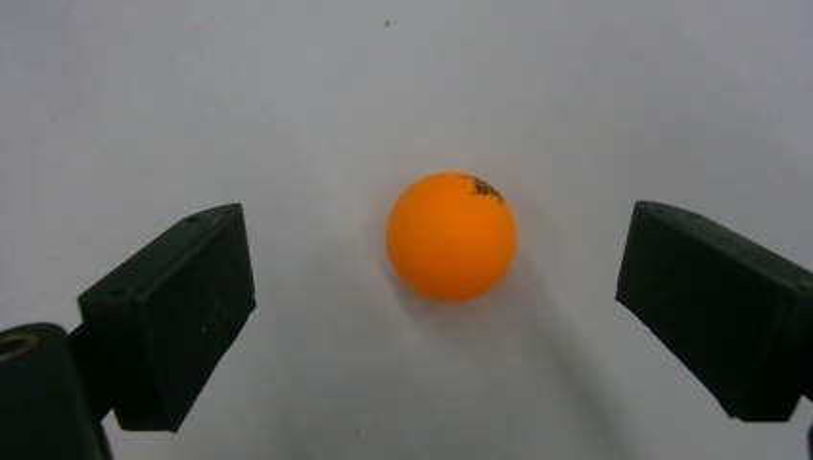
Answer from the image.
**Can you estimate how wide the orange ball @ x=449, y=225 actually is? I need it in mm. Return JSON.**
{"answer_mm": 38}

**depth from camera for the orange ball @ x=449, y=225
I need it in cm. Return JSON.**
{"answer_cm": 11.6}

